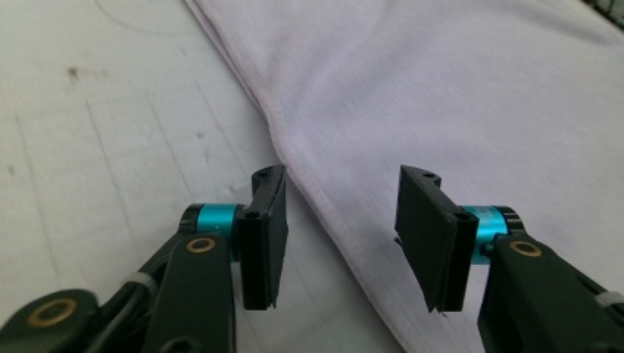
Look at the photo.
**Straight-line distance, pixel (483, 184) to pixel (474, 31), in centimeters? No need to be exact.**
Approximately 14 centimeters.

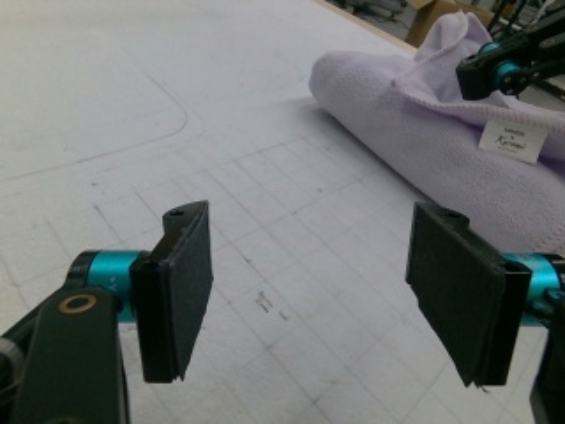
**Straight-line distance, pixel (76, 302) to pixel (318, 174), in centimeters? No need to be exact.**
Approximately 18 centimeters.

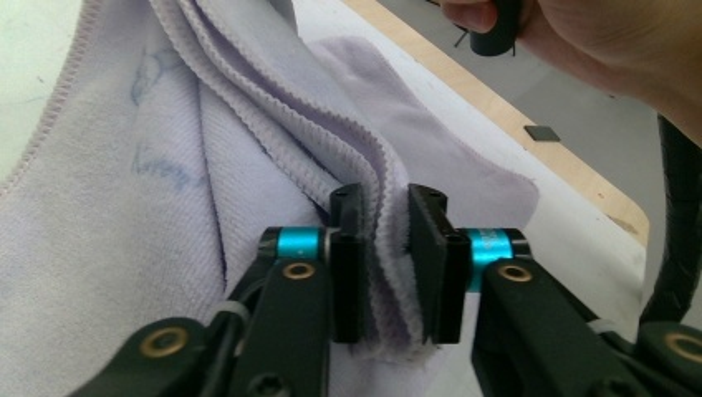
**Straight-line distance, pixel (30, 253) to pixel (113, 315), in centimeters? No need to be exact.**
Approximately 3 centimeters.

